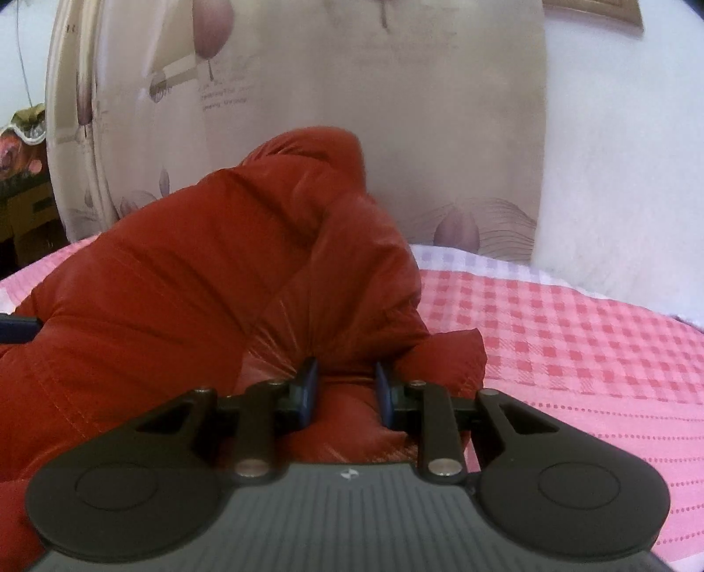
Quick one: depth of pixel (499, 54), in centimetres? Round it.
It's about 21 cm away.

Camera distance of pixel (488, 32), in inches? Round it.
Close to 8 in.

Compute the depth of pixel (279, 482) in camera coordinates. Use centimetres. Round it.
Roughly 5 cm.

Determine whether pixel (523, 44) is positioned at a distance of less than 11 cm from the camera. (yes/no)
No

